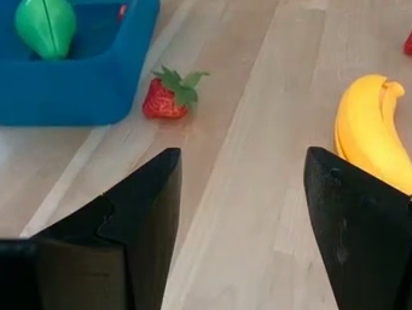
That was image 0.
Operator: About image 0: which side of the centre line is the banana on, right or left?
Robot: right
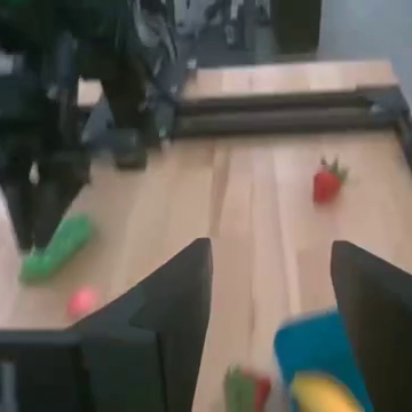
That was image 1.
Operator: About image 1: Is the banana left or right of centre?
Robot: right
